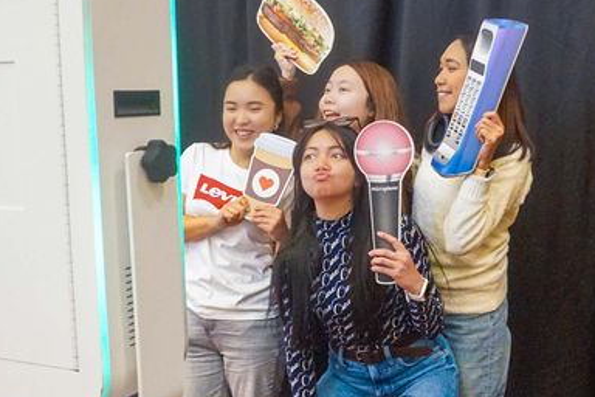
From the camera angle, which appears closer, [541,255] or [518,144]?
[518,144]

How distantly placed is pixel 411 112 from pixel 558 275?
637 mm

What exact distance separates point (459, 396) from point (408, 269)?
413 mm

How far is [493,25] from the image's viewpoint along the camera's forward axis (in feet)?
6.19

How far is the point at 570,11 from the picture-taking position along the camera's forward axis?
2.37 m

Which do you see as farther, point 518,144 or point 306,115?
point 306,115

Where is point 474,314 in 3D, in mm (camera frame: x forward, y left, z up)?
(2102, -428, -278)

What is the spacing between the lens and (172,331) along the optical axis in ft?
3.30

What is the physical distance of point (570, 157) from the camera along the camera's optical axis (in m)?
2.41

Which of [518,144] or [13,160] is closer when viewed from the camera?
[13,160]

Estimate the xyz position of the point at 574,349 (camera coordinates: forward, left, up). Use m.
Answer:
(2.50, -0.79, -0.43)

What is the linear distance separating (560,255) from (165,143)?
1.76m

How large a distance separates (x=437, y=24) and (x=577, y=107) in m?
0.47

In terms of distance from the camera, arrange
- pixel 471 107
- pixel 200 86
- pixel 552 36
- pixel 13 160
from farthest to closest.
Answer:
pixel 200 86 > pixel 552 36 > pixel 471 107 > pixel 13 160

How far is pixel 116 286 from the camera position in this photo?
920 mm

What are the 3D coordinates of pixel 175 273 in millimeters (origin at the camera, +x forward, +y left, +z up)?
(1009, 142, -88)

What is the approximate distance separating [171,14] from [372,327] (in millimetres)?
1124

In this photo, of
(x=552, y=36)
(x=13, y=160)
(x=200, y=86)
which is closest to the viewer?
(x=13, y=160)

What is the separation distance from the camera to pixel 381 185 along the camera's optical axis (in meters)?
1.84

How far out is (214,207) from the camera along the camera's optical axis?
7.65ft

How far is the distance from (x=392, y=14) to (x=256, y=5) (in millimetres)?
490

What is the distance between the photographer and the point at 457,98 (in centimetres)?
205

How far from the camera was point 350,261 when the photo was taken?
196cm
